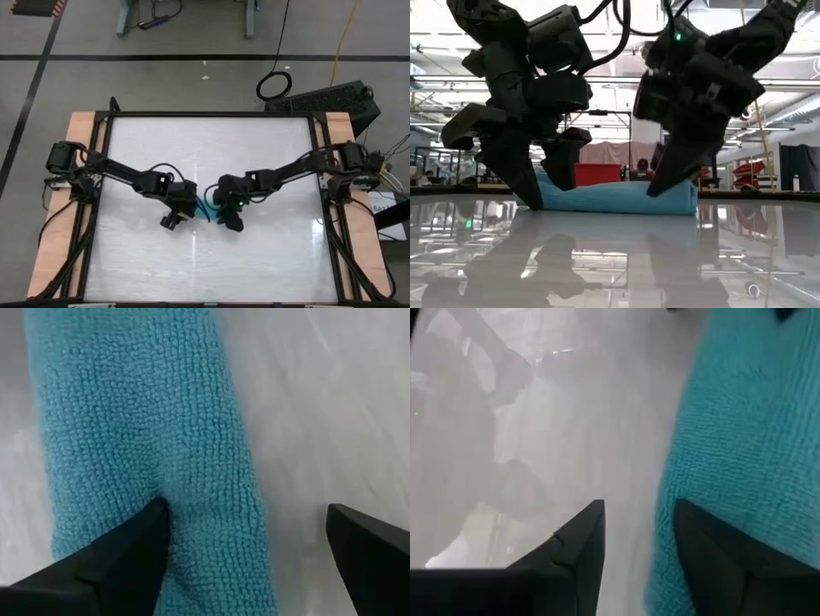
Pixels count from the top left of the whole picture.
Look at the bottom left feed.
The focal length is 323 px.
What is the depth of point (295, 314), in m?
0.121
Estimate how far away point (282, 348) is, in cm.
12.1
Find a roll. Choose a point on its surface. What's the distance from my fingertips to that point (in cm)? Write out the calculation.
Where the fingertips would meet: pixel (251, 523), depth: about 11.0 cm
Roll: pixel (139, 415), depth: about 11.3 cm
Ahead = object depth - fingertip depth = 11.3 - 11.0 = 0.3 cm
Right of the fingertips: about -3.9 cm
Down from the fingertips: about -3.7 cm
Total distance = sqrt(ahead^2 + right^2 + down^2) = sqrt(0.3^2 + (-3.9)^2 + (-3.7)^2) = 5.4 cm
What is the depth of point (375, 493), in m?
0.116
